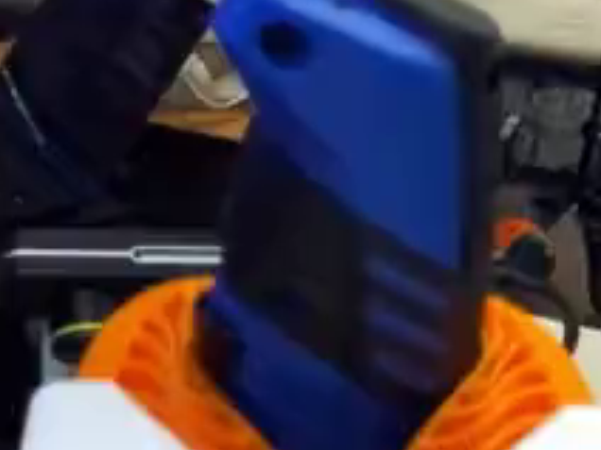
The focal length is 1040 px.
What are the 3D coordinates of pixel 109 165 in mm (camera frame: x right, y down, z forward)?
(-172, -54, 938)

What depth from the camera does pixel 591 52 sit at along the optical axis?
202.5cm

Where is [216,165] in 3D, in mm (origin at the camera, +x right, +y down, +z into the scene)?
(-115, -82, 1433)

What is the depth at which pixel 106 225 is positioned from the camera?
91.5 cm

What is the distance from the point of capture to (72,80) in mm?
1031

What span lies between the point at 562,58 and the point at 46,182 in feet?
4.42

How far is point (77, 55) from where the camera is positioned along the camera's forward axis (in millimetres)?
1037

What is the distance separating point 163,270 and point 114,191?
67.5cm

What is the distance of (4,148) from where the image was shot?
100.1 centimetres

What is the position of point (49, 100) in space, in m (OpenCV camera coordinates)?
(-0.253, -0.126, 1.053)

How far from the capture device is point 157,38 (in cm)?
94.4

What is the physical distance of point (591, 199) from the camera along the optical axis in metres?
2.68

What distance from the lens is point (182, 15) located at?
925 millimetres

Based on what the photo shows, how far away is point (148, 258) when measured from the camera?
0.28 meters
